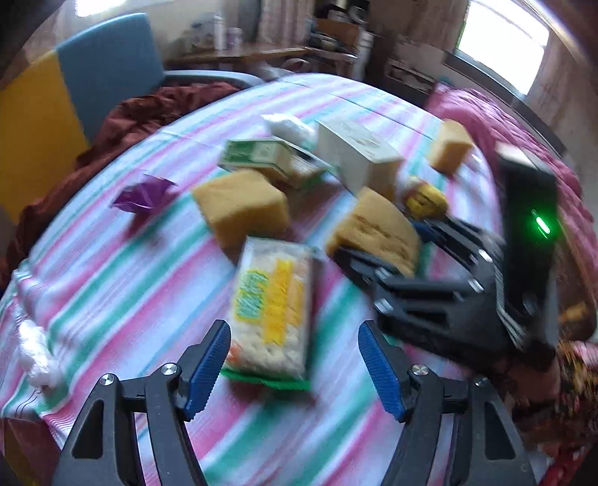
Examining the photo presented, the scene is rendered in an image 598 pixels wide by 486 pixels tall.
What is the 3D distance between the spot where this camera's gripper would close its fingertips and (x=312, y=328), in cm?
3.0

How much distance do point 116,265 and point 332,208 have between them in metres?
0.21

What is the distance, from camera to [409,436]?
43mm

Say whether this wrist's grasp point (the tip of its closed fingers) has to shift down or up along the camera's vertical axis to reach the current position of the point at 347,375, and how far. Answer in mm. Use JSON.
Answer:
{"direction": "down", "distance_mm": 41}

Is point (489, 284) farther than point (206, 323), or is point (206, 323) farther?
point (206, 323)

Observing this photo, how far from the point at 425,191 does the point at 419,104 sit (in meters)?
2.54

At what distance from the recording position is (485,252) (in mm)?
126

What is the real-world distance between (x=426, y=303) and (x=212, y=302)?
0.14 metres

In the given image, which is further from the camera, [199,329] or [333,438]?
[199,329]

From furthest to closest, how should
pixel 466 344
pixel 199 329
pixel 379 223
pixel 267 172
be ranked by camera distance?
pixel 267 172 → pixel 379 223 → pixel 199 329 → pixel 466 344

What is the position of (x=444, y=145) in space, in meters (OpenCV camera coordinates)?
(0.213, -0.163, 0.241)

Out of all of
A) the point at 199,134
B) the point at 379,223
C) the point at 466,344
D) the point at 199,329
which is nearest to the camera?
the point at 466,344

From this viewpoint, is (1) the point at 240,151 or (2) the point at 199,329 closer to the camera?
(2) the point at 199,329

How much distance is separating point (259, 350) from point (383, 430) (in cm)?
10.2

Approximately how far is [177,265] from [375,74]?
266.5 cm

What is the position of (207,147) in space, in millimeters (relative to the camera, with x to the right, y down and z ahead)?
(-114, -150, 261)

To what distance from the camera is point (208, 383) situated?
0.258ft

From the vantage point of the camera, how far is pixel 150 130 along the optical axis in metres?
0.36

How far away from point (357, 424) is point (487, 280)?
124 millimetres

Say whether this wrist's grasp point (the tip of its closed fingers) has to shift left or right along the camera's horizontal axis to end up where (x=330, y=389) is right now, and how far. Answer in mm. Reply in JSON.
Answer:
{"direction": "right", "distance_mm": 24}

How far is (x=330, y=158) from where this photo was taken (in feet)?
0.77

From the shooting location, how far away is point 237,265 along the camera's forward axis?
0.579 feet

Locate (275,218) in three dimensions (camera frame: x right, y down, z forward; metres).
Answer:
(-0.015, -0.034, 0.183)

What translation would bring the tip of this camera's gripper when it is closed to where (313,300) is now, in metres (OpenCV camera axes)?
(0.015, -0.006, 0.035)

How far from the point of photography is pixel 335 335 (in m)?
0.15

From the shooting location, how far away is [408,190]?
0.595 ft

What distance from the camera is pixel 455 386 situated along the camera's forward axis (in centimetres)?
6.3
